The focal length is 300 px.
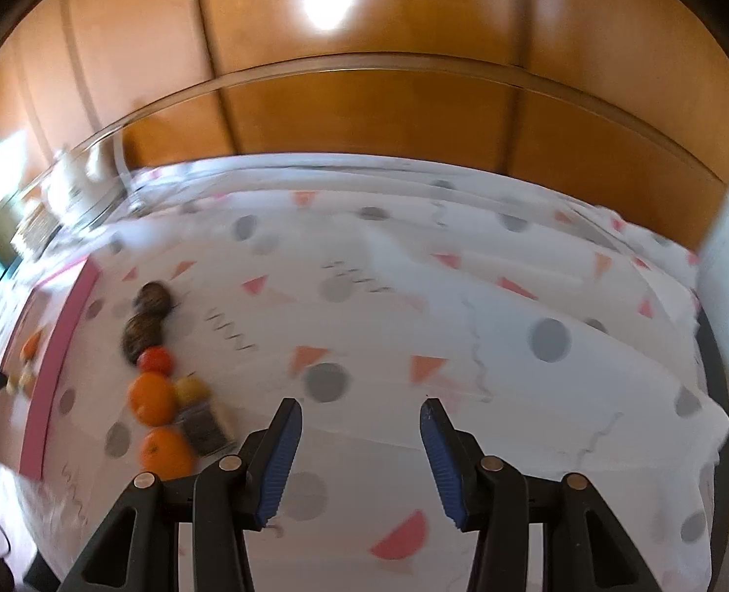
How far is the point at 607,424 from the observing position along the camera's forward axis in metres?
0.15

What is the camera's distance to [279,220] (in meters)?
0.31

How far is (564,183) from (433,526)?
0.40 m

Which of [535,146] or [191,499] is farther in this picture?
[535,146]

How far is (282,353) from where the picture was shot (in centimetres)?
22.1

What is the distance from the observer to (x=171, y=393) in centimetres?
17.8

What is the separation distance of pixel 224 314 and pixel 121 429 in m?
0.14

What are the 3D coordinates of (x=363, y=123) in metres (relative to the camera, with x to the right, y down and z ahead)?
(-0.001, -0.222, 0.343)

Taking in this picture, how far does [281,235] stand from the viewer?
30.4 centimetres

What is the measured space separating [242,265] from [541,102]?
38.0 centimetres

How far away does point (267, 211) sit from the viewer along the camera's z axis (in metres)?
0.31

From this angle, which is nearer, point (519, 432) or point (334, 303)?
point (519, 432)

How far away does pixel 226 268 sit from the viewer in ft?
0.94

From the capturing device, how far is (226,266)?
0.29 m

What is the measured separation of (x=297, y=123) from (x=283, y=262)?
22.0 cm

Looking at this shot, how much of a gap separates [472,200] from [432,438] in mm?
303

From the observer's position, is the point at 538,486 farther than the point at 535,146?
No

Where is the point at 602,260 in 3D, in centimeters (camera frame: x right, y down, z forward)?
(23.9, -4.2, 23.4)

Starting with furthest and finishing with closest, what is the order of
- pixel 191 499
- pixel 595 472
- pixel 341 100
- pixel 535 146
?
pixel 341 100, pixel 535 146, pixel 595 472, pixel 191 499

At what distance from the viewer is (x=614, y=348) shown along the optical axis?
157 millimetres

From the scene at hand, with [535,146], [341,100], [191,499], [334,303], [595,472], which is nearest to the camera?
[191,499]

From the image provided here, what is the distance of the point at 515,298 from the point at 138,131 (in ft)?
2.17

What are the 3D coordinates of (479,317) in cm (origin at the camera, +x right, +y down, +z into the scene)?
(8.7, 1.5, 21.6)
